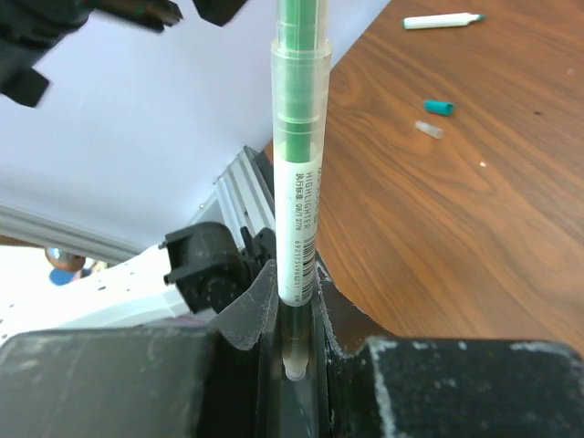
Which is closer: the spot at (x=533, y=231), the spot at (x=383, y=140)? Tell me briefly.
Answer: The spot at (x=533, y=231).
Does the camera see the spot at (x=461, y=190) at a greater distance than the spot at (x=547, y=301)? Write 1 for yes and 0 for no.
Answer: 1
Can you measure the spot at (x=9, y=156) to the spot at (x=383, y=140)? Roughly is fine. Tell me briefly.
Answer: approx 525 mm
How far does the spot at (x=67, y=177) lie from the point of view of this shot? Roughly is fine. Tell me briefly.
Answer: Its depth is about 562 mm.
I need to know: is the spot at (x=322, y=37) over 40 mm from the camera? Write 1 for yes and 0 for no.
Answer: 1
How far from the spot at (x=322, y=37) is the spot at (x=67, y=177)? Roughly is fine. Tell me briefly.
Answer: 625 mm or so.
